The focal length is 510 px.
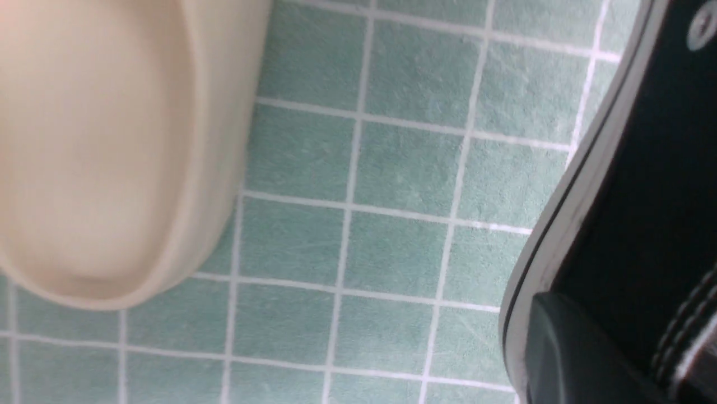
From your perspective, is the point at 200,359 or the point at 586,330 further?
the point at 200,359

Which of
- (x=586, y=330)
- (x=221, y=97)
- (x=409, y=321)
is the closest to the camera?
(x=586, y=330)

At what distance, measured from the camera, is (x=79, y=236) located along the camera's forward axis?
0.676 feet

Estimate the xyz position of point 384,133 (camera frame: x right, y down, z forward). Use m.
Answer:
(0.011, -0.032, 0.224)

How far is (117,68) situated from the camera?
0.635 feet

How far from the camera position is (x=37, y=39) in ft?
0.603

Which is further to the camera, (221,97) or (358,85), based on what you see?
(358,85)

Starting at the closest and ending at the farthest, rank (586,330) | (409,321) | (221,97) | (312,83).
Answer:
(586,330) → (221,97) → (312,83) → (409,321)

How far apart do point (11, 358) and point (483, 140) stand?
0.790ft

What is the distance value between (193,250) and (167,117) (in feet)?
0.175

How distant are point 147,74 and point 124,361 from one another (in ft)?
0.446

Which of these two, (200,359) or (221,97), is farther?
(200,359)

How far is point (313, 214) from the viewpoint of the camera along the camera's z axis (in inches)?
9.12

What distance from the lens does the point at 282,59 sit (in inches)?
8.36

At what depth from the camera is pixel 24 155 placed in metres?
0.193

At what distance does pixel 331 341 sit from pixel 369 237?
0.056 metres

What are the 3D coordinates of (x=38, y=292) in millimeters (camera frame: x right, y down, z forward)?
(-127, 34, 202)

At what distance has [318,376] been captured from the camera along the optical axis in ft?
0.823

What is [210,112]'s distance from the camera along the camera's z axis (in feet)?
0.581

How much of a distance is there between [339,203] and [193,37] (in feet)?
0.326

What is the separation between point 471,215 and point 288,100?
0.323 feet

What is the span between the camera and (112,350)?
0.788 ft

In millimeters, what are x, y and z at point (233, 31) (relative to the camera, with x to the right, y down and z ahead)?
(-43, -60, 174)
